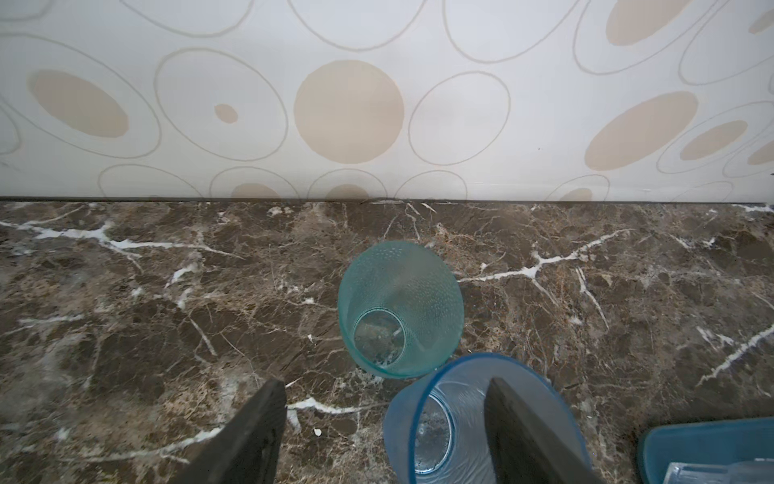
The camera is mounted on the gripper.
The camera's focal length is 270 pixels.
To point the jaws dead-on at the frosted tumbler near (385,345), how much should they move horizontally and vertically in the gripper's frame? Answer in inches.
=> right 0.1 inches / down 4.6 inches
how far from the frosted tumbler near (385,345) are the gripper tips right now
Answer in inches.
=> 6.9 inches
